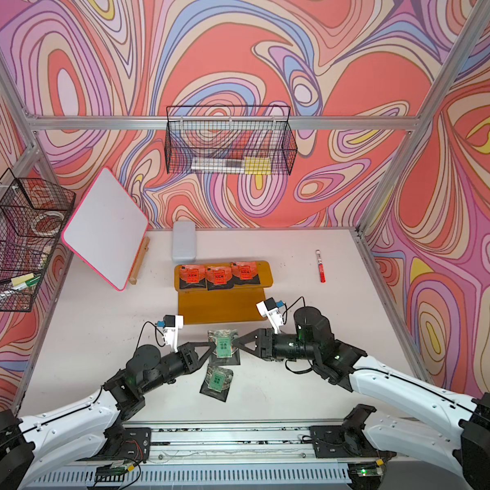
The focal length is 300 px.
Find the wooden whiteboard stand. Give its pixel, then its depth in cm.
(137, 266), 105.0 cm
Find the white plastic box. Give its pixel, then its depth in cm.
(183, 236), 118.3 cm
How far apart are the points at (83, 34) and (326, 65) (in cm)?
64.9
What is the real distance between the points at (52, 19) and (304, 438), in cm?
120.5
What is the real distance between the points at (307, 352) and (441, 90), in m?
0.816
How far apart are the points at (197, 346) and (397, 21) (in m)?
0.944
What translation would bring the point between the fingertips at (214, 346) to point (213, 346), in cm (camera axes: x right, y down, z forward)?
-0.3, 0.0, -0.6
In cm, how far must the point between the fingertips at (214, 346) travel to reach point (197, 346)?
5.1
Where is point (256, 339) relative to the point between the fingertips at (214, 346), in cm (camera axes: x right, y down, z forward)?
9.7, -3.2, -5.4
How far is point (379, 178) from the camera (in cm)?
108.2
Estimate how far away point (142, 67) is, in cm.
82.2
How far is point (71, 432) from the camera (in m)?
0.508
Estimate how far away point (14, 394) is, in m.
0.868
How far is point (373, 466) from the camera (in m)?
0.725
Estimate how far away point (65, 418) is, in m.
0.512
